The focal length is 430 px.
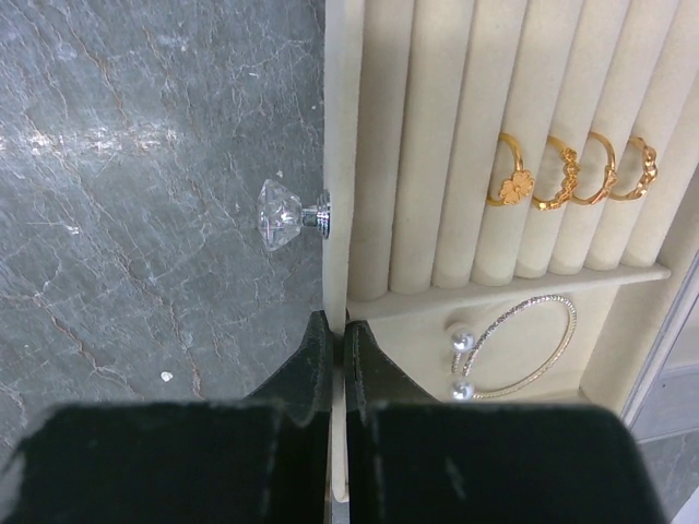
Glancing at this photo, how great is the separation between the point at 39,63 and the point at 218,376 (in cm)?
17.5

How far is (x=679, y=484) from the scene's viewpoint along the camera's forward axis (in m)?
0.490

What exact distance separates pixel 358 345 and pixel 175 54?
0.138 meters

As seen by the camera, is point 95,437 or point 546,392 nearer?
point 95,437

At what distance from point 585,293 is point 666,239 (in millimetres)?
44

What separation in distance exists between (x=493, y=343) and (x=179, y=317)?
0.164 metres

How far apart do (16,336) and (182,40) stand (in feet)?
0.544

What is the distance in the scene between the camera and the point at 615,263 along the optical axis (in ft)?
0.680

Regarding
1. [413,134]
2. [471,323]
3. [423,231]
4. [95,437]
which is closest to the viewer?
[95,437]

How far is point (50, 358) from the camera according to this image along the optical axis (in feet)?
0.728

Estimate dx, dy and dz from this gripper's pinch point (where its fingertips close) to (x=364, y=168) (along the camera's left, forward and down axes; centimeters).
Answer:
(-0.8, 0.6, -5.5)

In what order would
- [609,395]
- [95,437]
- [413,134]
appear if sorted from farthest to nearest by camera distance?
[609,395] > [413,134] > [95,437]

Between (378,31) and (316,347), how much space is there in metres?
0.102

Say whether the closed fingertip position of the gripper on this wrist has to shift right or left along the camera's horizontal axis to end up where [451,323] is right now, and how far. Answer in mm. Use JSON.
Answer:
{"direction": "right", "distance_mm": 50}

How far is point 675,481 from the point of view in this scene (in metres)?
0.485

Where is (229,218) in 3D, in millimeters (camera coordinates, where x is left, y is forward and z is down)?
(57, 207, -21)

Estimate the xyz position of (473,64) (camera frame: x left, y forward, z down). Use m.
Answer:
(-0.044, 0.147, -0.069)

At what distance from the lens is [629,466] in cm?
3.2

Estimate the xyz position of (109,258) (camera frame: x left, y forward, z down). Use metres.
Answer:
(0.113, 0.202, -0.002)

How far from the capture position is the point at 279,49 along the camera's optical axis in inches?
6.90

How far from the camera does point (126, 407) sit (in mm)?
35

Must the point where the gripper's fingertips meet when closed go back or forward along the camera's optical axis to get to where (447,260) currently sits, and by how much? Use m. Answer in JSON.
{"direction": "forward", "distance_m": 0.037}

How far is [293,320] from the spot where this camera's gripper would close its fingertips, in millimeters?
102

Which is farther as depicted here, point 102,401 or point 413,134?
point 102,401

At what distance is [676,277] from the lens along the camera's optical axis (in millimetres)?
201

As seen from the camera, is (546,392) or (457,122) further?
(546,392)

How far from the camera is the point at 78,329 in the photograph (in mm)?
217
